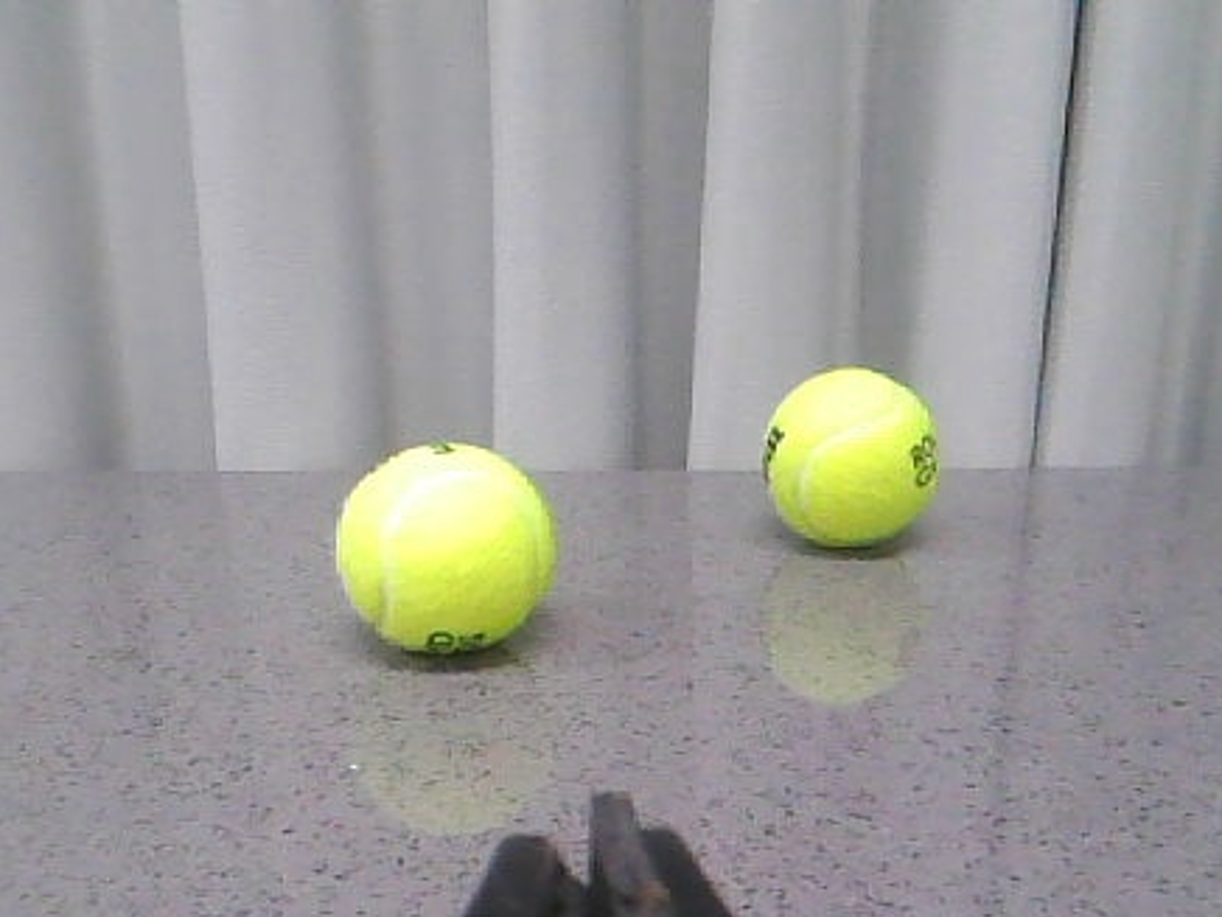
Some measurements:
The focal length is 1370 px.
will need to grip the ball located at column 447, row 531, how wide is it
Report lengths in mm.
about 71 millimeters
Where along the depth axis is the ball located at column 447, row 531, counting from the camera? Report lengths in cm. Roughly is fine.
about 43 centimeters
